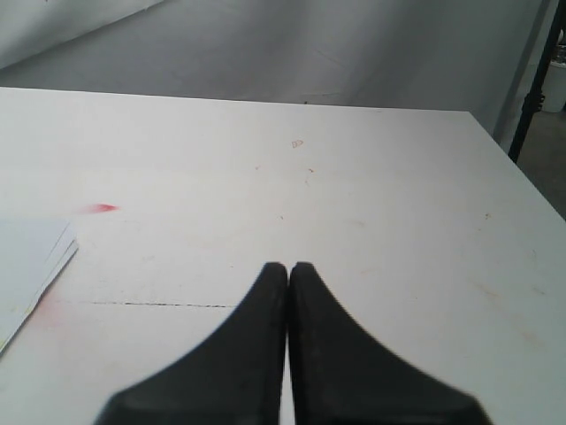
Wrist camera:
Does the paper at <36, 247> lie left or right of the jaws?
Left.

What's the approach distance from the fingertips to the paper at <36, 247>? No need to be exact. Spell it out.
Nine inches.

